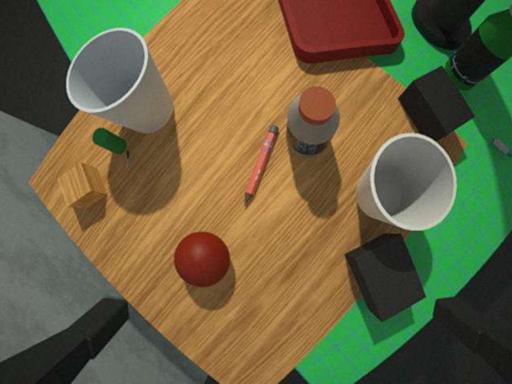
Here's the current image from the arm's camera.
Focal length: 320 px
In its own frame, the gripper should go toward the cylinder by 17.3 cm to the left and 8.1 cm up.
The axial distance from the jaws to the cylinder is 22.5 cm.
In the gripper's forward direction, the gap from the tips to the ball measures 18.1 cm.
